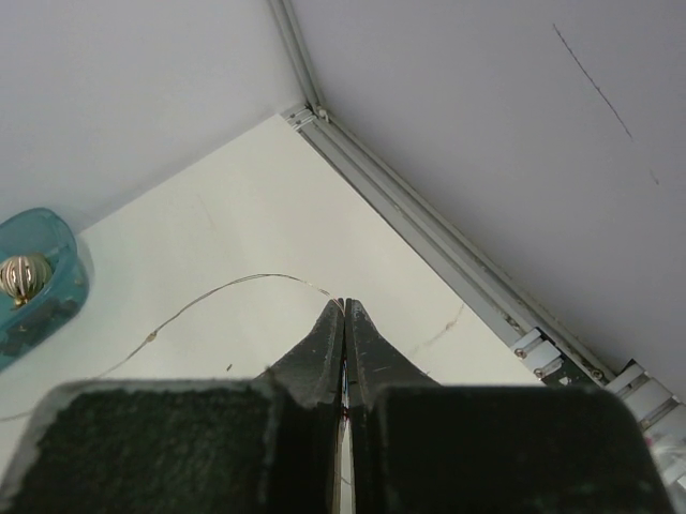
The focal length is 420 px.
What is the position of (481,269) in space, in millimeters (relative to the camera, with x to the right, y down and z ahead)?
(182, 13, 568)

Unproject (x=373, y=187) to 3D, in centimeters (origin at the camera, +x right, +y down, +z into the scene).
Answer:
(4.2, -11.8, 68.8)

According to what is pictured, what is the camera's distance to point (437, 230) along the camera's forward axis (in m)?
0.62

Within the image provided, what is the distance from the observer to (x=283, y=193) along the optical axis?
2.332ft

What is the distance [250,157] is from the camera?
789 mm

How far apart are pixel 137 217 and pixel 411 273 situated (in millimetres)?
529

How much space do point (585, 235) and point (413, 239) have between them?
10.00 inches

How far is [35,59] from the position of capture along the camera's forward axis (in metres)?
0.61

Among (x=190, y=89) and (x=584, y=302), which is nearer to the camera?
(x=584, y=302)

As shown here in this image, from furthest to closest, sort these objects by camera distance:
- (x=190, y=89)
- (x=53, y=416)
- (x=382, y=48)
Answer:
1. (x=190, y=89)
2. (x=382, y=48)
3. (x=53, y=416)

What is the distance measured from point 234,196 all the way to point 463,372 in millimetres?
487

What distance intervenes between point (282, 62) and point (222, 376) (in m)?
0.59

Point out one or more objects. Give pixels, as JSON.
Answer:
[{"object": "thin wire string", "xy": [214, 290]}]

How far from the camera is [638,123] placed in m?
0.27

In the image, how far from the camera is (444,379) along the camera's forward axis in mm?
474

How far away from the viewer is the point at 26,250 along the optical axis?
755mm

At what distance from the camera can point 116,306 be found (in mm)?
662

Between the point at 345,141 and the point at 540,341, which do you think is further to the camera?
the point at 345,141
